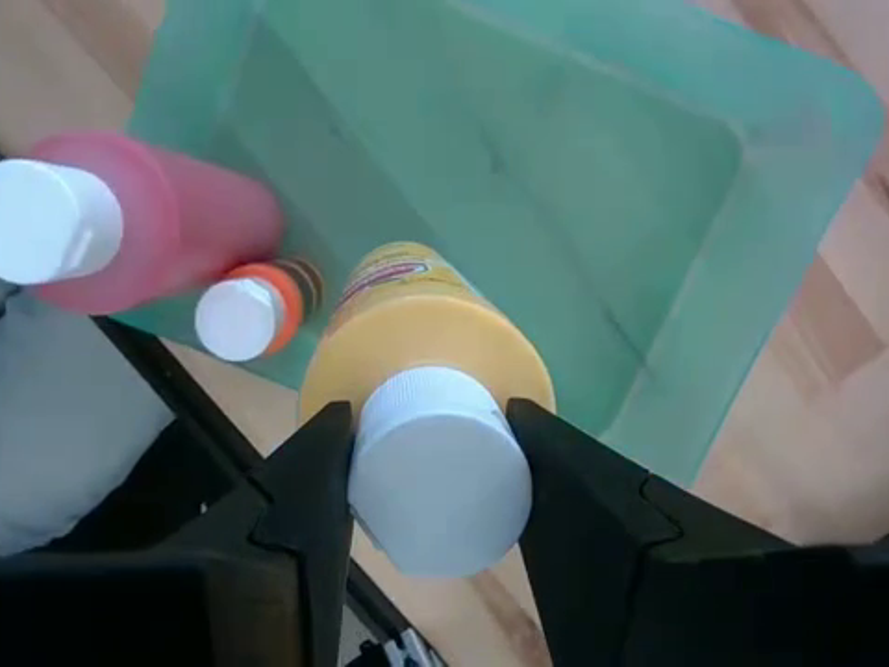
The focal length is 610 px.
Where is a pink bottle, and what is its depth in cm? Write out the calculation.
Location: (121, 212)
Opposite edges: (92, 314), (145, 143)
Apparent size = √((145 − 92)² + (314 − 143)²) = 179 px
Physical size ≈ 4.7 cm
Depth = focal length × physical size / apparent size = 610 × 4.7 / 179 = 16.0 cm
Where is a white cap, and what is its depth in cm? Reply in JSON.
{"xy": [439, 475], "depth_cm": 8.6}
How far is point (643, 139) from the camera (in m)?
0.276
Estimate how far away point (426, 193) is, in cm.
28.6
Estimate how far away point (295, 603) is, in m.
0.062
